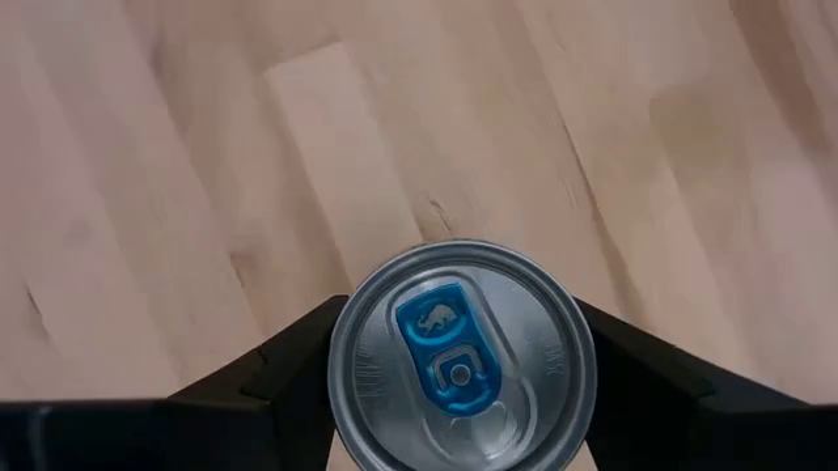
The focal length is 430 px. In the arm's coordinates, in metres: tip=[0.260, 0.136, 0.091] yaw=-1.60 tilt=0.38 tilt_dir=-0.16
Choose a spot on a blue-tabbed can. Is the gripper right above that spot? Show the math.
Blue-tabbed can: pixel (458, 353)
Where the gripper would land: (456, 309)
Gap right in the image ≈ -0.004 m
Gap up in the image ≈ -0.003 m
Image right, in the arm's axes = (cos(yaw), sin(yaw)) = (cos(-1.60), sin(-1.60)) = (-0.029, -1.000)
Image up, in the arm's axes = (-sin(yaw), cos(yaw)) = (1.000, -0.029)
Move = gap right · image right + gap up · image up = -0.004 · (-0.029, -1.000) + (-0.003) · (1.000, -0.029) = (-0.003, 0.004) m
Target = tip + move = (0.260, 0.136) + (-0.003, 0.004) = (0.257, 0.140) m
Distance to move = √((-0.003)² + 0.004²) = 0.005 m
Lined up (within 0.02 m)? 0.005 < 0.02, so yes
